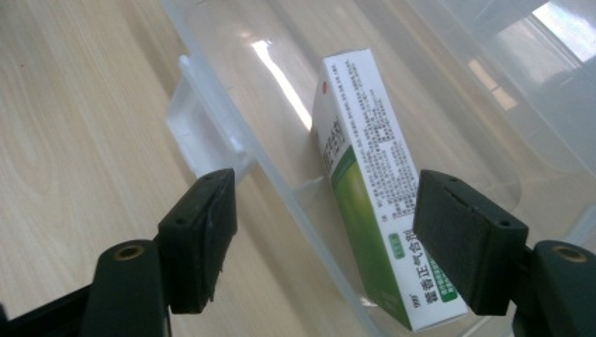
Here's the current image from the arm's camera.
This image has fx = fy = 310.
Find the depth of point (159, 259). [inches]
2.5 inches.

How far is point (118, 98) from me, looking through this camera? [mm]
259 millimeters.

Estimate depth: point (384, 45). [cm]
28.3 centimeters.

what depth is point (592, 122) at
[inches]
10.8 inches.

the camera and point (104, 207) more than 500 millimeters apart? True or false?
False.

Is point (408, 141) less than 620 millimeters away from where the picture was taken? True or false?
True.

